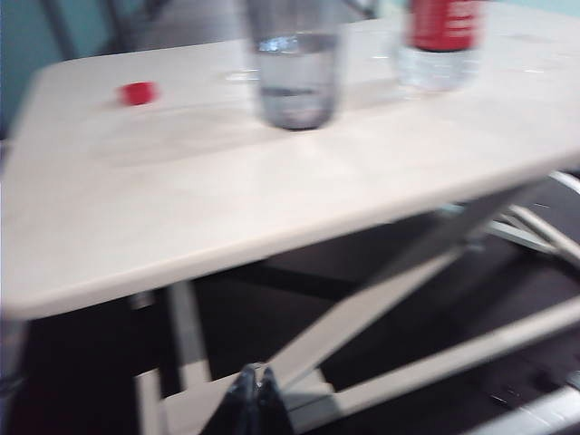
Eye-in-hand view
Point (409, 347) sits 53.1 cm from the camera.
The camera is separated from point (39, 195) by 29.0 cm.
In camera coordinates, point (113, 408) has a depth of 49.6 cm.
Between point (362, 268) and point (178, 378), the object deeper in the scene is point (362, 268).
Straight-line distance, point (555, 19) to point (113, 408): 80.6 cm.
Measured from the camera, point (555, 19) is 60.9 cm away.
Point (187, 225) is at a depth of 25.3 cm.
